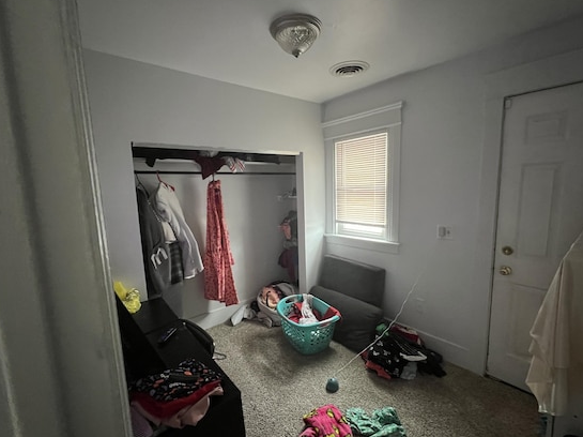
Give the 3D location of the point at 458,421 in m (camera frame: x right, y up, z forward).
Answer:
(1.04, -1.27, 1.58)

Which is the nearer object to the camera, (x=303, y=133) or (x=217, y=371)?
(x=217, y=371)

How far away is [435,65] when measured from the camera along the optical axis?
200 centimetres

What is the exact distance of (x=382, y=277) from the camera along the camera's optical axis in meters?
2.47

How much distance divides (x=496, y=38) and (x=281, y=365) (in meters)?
2.79

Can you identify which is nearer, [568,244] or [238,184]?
[568,244]

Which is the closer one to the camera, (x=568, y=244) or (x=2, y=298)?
(x=2, y=298)

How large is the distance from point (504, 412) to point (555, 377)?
2.89 ft

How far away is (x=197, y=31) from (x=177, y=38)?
0.15 metres

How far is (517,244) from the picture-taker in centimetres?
172

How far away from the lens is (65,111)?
0.29 m

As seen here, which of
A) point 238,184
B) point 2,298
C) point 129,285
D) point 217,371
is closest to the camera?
point 2,298

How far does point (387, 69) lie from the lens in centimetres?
205

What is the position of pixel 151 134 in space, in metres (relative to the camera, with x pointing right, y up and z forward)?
(-0.99, 0.59, 1.91)

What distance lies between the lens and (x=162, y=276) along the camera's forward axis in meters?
2.26

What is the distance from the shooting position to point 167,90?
6.42ft

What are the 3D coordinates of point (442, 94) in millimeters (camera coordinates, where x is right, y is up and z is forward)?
(1154, 939, 2000)

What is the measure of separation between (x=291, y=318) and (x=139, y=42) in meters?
2.39

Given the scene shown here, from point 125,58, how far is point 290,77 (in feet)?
3.76

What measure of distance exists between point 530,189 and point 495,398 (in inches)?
56.0

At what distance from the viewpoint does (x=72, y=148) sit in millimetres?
288

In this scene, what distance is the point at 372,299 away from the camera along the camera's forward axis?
2474 mm

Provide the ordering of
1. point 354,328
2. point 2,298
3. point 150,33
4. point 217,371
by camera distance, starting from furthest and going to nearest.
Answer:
point 354,328
point 150,33
point 217,371
point 2,298
